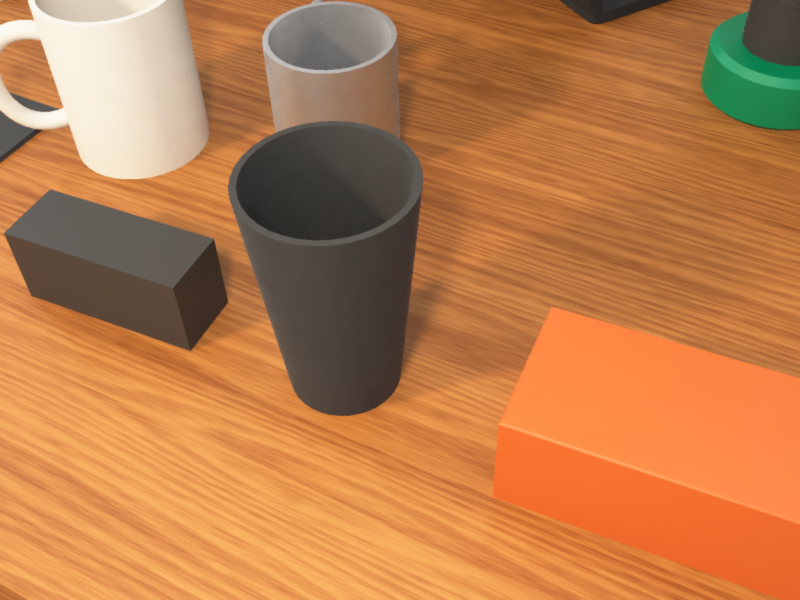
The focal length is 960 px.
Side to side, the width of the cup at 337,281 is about 6.4 cm.
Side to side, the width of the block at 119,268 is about 5.4 cm.
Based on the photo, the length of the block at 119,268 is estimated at 10.7 cm.
